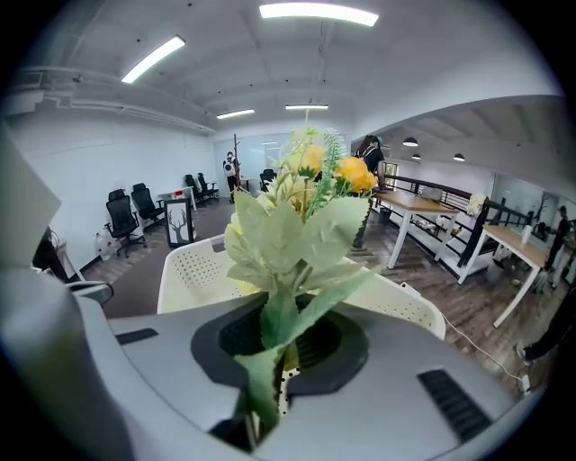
The estimated depth of the surface at [312, 157] from the camera is 0.097 m.
Comparing the surface at [276, 253] and the surface at [392, 124], the more distant object is the surface at [392, 124].
A straight line from the surface at [276, 253] to the surface at [238, 256] would be 0.033 m long.
Subtracting the depth of the surface at [239, 269] from that of the surface at [186, 257] gives 0.135 m.
The surface at [217, 170] is at a depth of 4.983 m.
Taking depth into account, the surface at [312, 157] and the surface at [217, 170] are 6.060 m apart.
